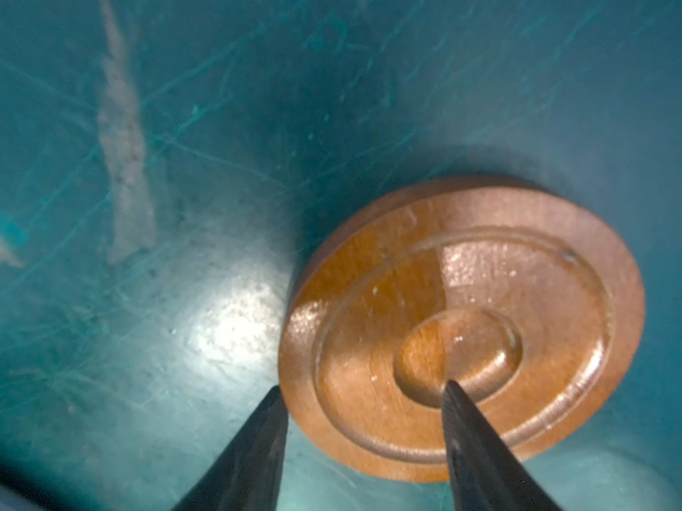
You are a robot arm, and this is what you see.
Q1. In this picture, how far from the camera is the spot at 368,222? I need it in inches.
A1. 2.7in.

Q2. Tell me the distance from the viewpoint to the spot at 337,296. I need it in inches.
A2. 3.0in.

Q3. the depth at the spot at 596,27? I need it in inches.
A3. 2.3in.

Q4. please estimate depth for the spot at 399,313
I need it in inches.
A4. 3.1in.

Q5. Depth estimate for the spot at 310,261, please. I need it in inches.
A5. 3.2in.

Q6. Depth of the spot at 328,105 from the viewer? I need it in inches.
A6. 2.6in.

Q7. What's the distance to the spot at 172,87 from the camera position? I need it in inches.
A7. 2.5in.

